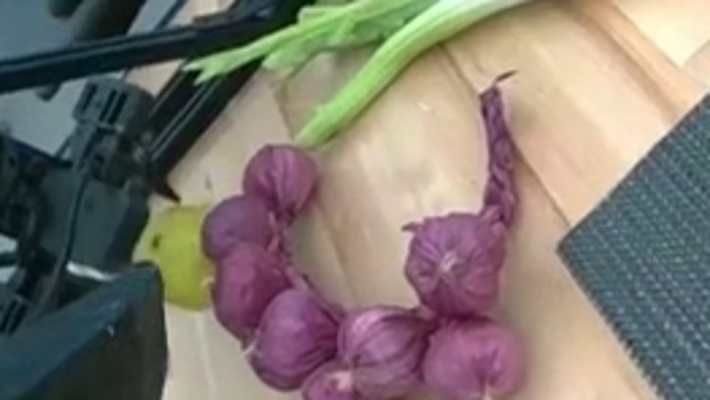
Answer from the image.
> What's the z-distance of pixel [333, 144] from the camera, in centimeters? Return JSON.
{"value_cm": 61.6}
> From the camera's point of view, is pixel [193, 279] or pixel [554, 25] farther away? Return JSON.
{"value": "pixel [193, 279]"}
> Distance from camera: which is greater, pixel [298, 163] or pixel [387, 393]? Return JSON.
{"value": "pixel [298, 163]"}
